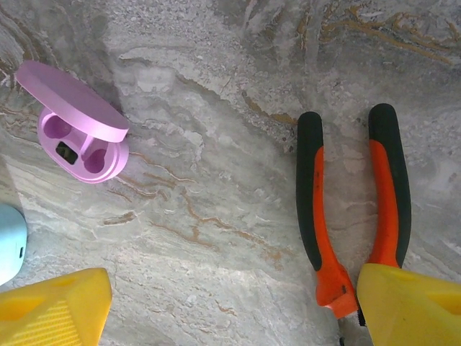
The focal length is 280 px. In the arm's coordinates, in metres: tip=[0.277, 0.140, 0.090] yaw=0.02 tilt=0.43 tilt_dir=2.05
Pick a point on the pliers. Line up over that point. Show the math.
Pliers: pixel (335, 293)
Where the gripper would land: (259, 225)
Error right in the picture ≈ 0.040 m
Error up in the picture ≈ -0.030 m
Picture right, in the arm's axes = (cos(yaw), sin(yaw)) = (cos(0.02), sin(0.02)) = (1.000, 0.020)
Picture up, in the arm's axes = (-sin(yaw), cos(yaw)) = (-0.020, 1.000)
Move = error right × picture right + error up × picture up = 0.040 × (1.000, 0.020) + (-0.030) × (-0.020, 1.000) = (0.041, -0.029) m
Target = tip + move = (0.277, 0.140) + (0.041, -0.029) = (0.318, 0.111) m
Distance to move = √(0.041² + (-0.029)²) = 0.050 m
Lined up already (within 0.02 m)? 0.050 ≥ 0.02, so no
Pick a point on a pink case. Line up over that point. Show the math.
Pink case: pixel (73, 122)
Where the gripper would land: (259, 225)
Error right in the picture ≈ -0.078 m
Error up in the picture ≈ 0.059 m
Picture right, in the arm's axes = (cos(yaw), sin(yaw)) = (cos(0.02), sin(0.02)) = (1.000, 0.020)
Picture up, in the arm's axes = (-sin(yaw), cos(yaw)) = (-0.020, 1.000)
Move = error right × picture right + error up × picture up = -0.078 × (1.000, 0.020) + 0.059 × (-0.020, 1.000) = (-0.079, 0.057) m
Target = tip + move = (0.277, 0.140) + (-0.079, 0.057) = (0.198, 0.197) m
Distance to move = √((-0.079)² + 0.057²) = 0.097 m
Lined up already (within 0.02 m)? 0.097 ≥ 0.02, so no
